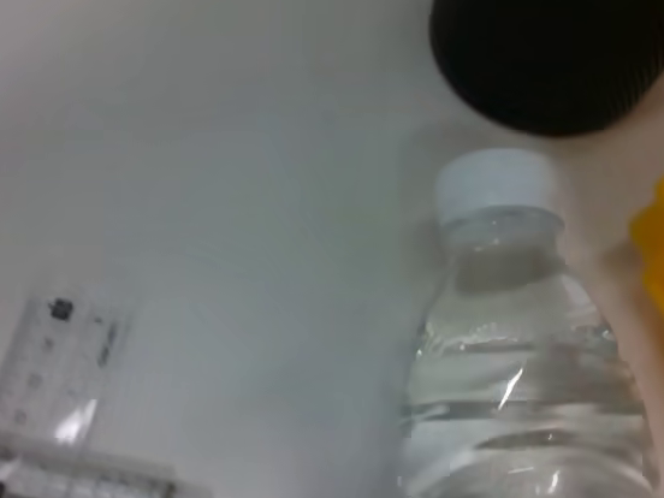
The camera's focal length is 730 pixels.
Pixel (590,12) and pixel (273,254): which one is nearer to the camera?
pixel (590,12)
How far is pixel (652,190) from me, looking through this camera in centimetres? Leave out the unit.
23.7
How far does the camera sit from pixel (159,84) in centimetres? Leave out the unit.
24.2
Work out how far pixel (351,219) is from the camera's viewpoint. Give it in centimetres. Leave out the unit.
23.0
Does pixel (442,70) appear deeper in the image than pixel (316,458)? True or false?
True.
